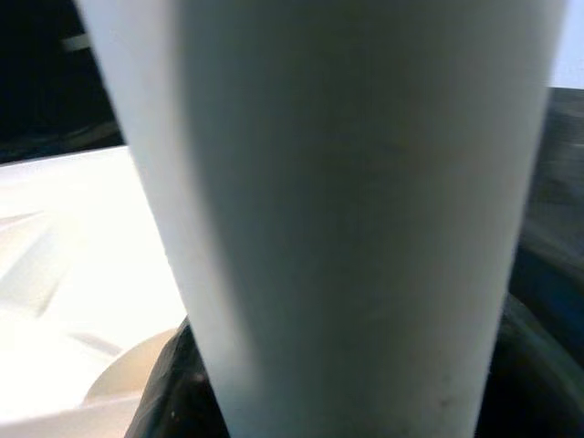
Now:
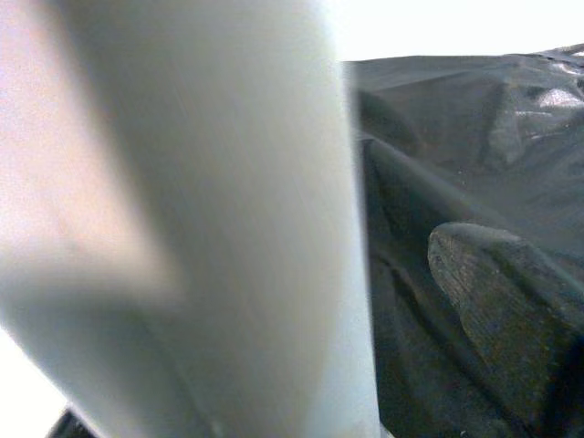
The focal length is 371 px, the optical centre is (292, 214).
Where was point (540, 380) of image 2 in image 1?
on the gripper
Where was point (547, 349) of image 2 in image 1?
on the gripper
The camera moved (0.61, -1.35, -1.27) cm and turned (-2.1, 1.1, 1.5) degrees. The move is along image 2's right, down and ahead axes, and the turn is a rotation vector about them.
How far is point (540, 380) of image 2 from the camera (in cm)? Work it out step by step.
In image 1: it moves with the camera, so can't triangulate
Depth by eye ≈ 6.7 cm
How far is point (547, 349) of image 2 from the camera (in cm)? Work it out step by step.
In image 1: it moves with the camera, so can't triangulate
Depth by eye ≈ 6.5 cm
